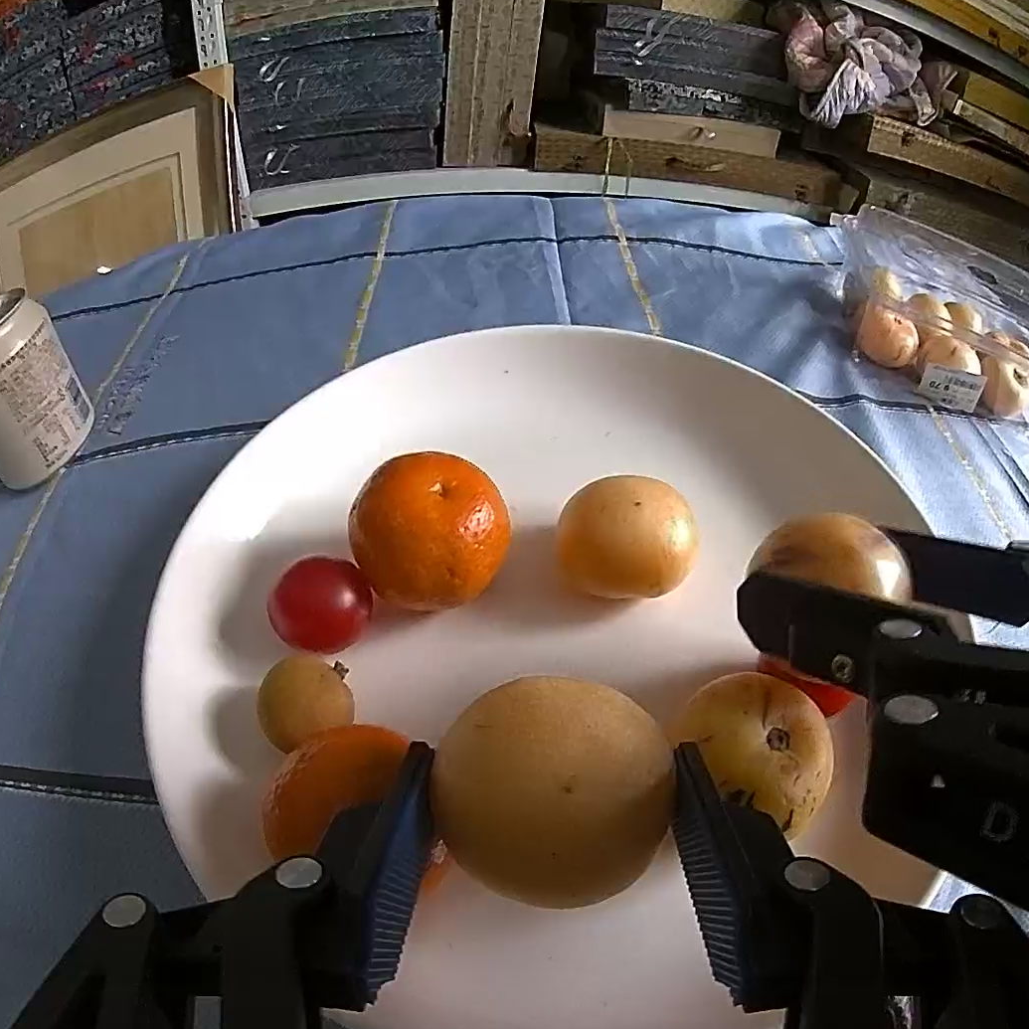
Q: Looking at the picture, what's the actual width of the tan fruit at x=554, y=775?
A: roughly 4.3 centimeters
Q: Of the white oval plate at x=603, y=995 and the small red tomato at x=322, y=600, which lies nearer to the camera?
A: the white oval plate
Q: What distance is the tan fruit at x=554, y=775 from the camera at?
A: roughly 9.7 centimeters
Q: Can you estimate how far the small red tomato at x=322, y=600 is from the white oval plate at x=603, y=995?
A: roughly 12.7 centimeters
